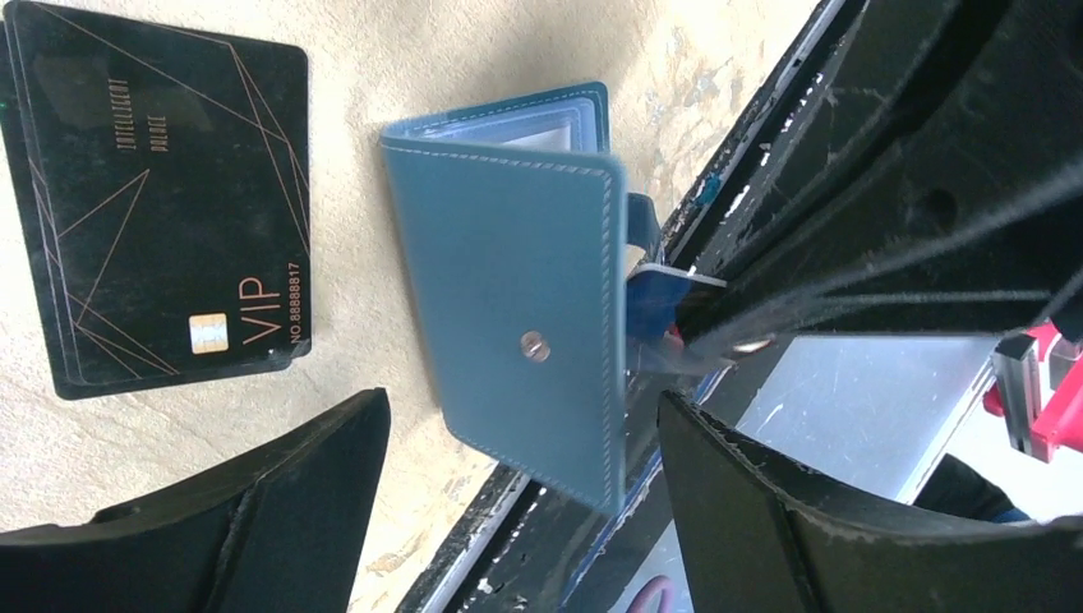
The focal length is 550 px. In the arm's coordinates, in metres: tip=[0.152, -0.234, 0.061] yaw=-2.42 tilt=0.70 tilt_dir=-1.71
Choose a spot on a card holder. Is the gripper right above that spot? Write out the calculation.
Card holder: at (516, 204)
Going straight down, the gripper lands at: (496, 379)
Offset right in the picture ≈ 0.001 m
Offset up in the picture ≈ 0.052 m
Picture right, in the arm's axes = (cos(yaw), sin(yaw)) = (cos(-2.42), sin(-2.42)) = (-0.751, -0.661)
Picture up, in the arm's axes = (-sin(yaw), cos(yaw)) = (0.661, -0.751)
Move = offset right · picture right + offset up · picture up = 0.001 · (-0.751, -0.661) + 0.052 · (0.661, -0.751) = (0.034, -0.040) m
Target = tip + move = (0.152, -0.234) + (0.034, -0.040) = (0.186, -0.274) m
Distance to move = √(0.034² + (-0.040)²) = 0.052 m
Lined up (within 0.02 m)? 0.052 ≥ 0.02, so no
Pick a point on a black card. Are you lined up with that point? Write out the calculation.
Black card: at (156, 118)
Going straight down, the gripper lands at: (496, 379)
Offset right in the picture ≈ -0.067 m
Offset up in the picture ≈ 0.071 m
Picture right, in the arm's axes = (cos(yaw), sin(yaw)) = (cos(-2.42), sin(-2.42)) = (-0.751, -0.661)
Picture up, in the arm's axes = (-sin(yaw), cos(yaw)) = (0.661, -0.751)
Move = offset right · picture right + offset up · picture up = -0.067 · (-0.751, -0.661) + 0.071 · (0.661, -0.751) = (0.097, -0.009) m
Target = tip + move = (0.152, -0.234) + (0.097, -0.009) = (0.249, -0.243) m
Distance to move = √(0.097² + (-0.009)²) = 0.097 m
Lined up (within 0.02 m)? 0.097 ≥ 0.02, so no
